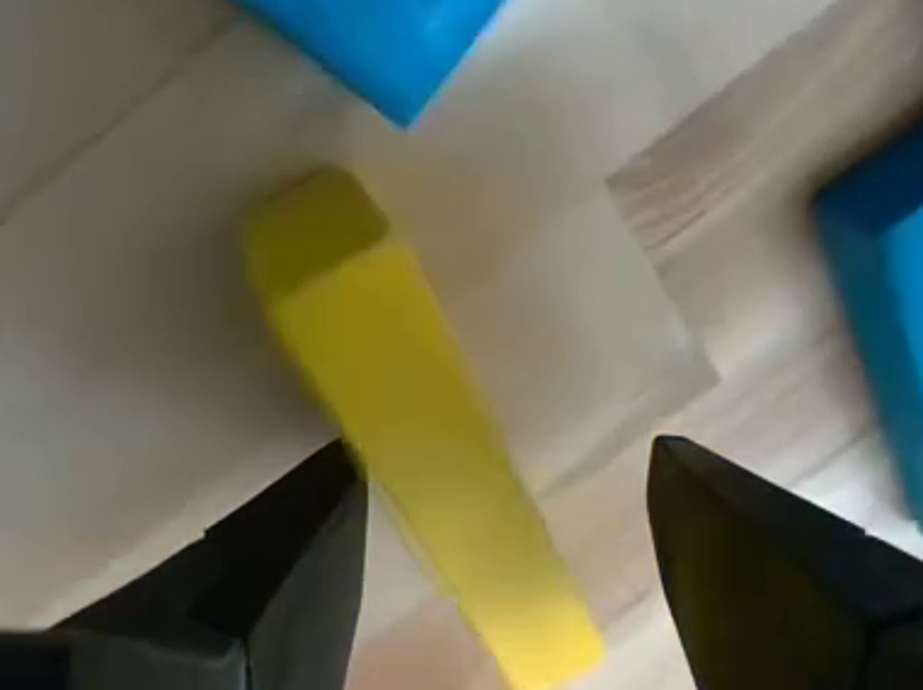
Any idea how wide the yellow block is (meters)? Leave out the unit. 0.016
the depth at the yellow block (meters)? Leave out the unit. 0.093
